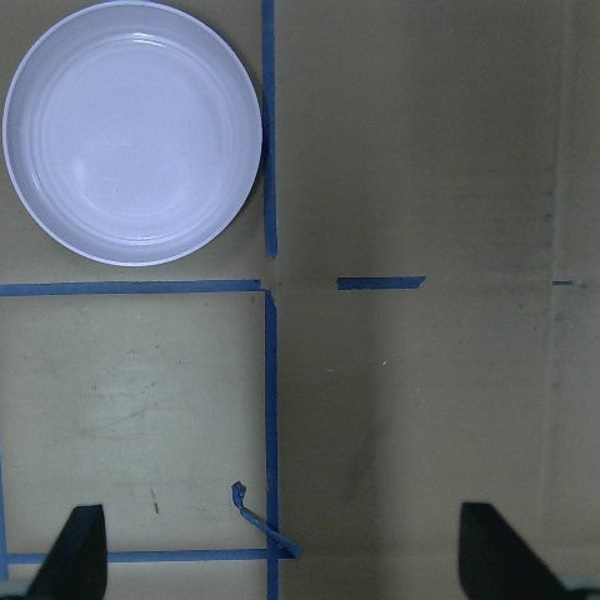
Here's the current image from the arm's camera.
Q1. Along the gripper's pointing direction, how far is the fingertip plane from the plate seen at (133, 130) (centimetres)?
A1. 32.1 centimeters or so.

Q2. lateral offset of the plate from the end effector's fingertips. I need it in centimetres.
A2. It comes to 9.9 centimeters to the left.

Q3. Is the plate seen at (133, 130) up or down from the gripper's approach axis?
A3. Move the gripper up.

